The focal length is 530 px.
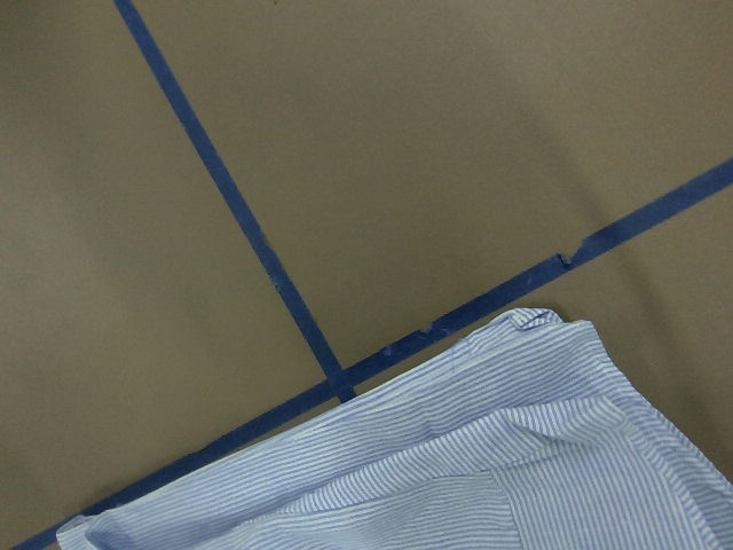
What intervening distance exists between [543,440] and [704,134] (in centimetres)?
14.8

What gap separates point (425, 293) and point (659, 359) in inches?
4.14

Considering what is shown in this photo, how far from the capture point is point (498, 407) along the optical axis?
0.244m

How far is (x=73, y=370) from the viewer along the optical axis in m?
0.314

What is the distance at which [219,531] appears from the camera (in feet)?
0.938

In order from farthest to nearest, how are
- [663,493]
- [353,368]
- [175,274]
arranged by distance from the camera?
[175,274] > [353,368] > [663,493]

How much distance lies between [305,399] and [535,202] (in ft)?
0.493

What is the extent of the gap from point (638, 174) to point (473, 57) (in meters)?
0.090

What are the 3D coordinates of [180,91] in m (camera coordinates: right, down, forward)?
(-0.101, -0.098, 0.286)

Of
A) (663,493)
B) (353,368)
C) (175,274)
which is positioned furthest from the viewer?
(175,274)

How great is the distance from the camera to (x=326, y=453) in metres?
0.269

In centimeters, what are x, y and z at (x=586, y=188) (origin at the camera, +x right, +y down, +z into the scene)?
(9.6, -3.7, 23.3)

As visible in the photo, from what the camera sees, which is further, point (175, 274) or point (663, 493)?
point (175, 274)

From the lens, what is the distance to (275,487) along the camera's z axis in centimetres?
27.8

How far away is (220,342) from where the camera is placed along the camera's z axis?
0.933 ft

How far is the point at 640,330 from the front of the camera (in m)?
0.230

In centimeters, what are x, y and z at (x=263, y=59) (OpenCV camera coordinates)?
(-5.3, -11.0, 27.3)

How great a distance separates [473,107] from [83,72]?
22.2 cm

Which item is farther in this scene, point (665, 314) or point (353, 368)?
point (353, 368)

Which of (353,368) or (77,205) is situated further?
(77,205)

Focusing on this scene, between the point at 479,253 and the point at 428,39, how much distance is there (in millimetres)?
104

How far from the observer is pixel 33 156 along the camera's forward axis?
1.029 ft

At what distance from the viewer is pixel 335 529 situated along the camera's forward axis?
26.3 centimetres
